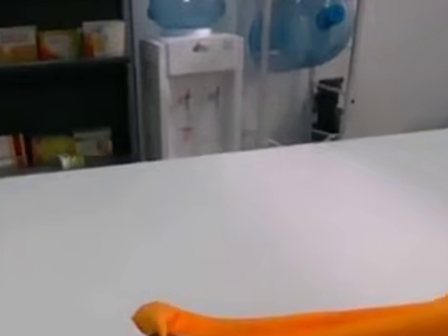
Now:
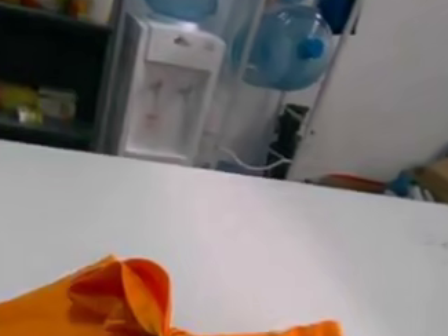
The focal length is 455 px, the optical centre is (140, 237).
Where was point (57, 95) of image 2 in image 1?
[91, 135]
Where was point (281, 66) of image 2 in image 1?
[304, 43]
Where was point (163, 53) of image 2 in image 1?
[184, 64]
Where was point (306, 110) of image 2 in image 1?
[341, 81]
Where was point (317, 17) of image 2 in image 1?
out of view
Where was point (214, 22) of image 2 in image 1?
[226, 21]
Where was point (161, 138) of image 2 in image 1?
[201, 147]
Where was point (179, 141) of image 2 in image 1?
[220, 145]
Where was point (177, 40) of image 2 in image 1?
[195, 48]
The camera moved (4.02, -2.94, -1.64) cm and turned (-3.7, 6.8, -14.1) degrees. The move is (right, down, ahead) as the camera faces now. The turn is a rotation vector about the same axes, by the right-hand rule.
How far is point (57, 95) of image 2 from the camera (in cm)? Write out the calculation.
Match in image 1: (91, 135)
Lens distortion: small
Without the rotation = (91, 135) rotated by (3.7, -6.8, 14.1) degrees = (66, 86)
Disparity in x = 66 - 57 = 9 px, too small to triangulate
Depth ≈ 177.3 cm
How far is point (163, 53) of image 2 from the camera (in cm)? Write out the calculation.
Match in image 1: (184, 64)
Lens distortion: small
Without the rotation = (184, 64) rotated by (3.7, -6.8, 14.1) degrees = (176, 41)
Disparity in x = 176 - 163 = 13 px
Pixels from centre = 176 - 140 = 36 px
Depth = (focal length · move right - pixels from centre · move ahead) / disparity = (455 · 4.02 - 36 · (-1.64)) / 13 = (1829.1 - (-59.04)) / 13 = 1888.14 / 13 = 145.2 cm
